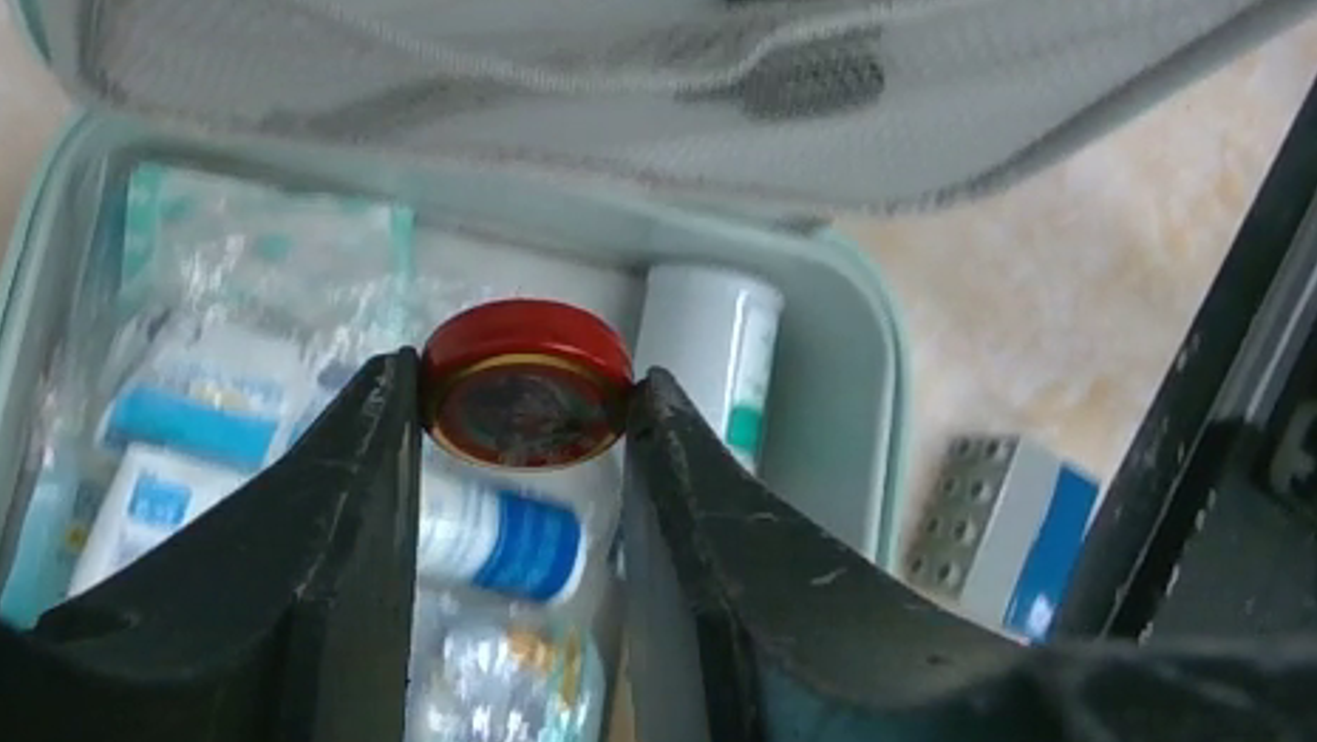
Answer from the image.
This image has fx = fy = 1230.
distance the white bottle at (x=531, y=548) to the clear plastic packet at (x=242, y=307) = 11.1 centimeters
